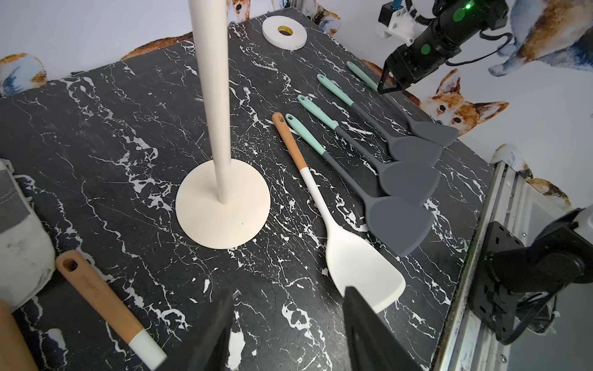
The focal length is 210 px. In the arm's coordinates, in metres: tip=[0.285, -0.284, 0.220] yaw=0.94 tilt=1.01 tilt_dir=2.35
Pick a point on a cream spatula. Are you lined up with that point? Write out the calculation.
Cream spatula: at (362, 263)
Where the gripper would land if lowered vertically: (252, 305)
Gap right in the image ≈ 0.153 m
Gap up in the image ≈ 0.050 m
Image right, in the arm's axes = (cos(yaw), sin(yaw)) = (cos(0.94), sin(0.94)) = (0.590, 0.808)
Image up, in the arm's axes = (-sin(yaw), cos(yaw)) = (-0.808, 0.590)
Move = gap right × image right + gap up × image up = 0.153 × (0.590, 0.808) + 0.050 × (-0.808, 0.590) = (0.050, 0.153) m
New position = tip + move = (0.285, -0.284) + (0.050, 0.153) = (0.335, -0.131) m
Distance to move = √(0.050² + 0.153²) = 0.161 m
Lined up (within 0.02 m)? 0.161 ≥ 0.02, so no
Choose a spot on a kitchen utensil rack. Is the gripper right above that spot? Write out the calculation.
Kitchen utensil rack: at (221, 212)
Where the gripper would land if lowered vertically: (252, 305)
Gap right in the image ≈ -0.055 m
Gap up in the image ≈ 0.112 m
Image right, in the arm's axes = (cos(yaw), sin(yaw)) = (cos(0.94), sin(0.94)) = (0.590, 0.808)
Image up, in the arm's axes = (-sin(yaw), cos(yaw)) = (-0.808, 0.590)
Move = gap right × image right + gap up × image up = -0.055 × (0.590, 0.808) + 0.112 × (-0.808, 0.590) = (-0.123, 0.022) m
New position = tip + move = (0.285, -0.284) + (-0.123, 0.022) = (0.162, -0.262) m
Distance to move = √((-0.123)² + 0.022²) = 0.125 m
Lined up (within 0.02 m)? 0.125 ≥ 0.02, so no
